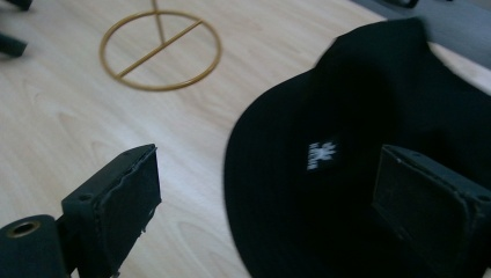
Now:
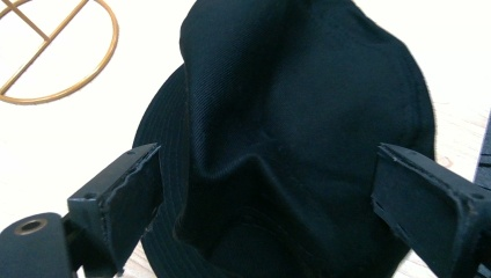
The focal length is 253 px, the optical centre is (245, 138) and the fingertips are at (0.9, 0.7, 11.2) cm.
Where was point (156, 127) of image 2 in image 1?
[255, 126]
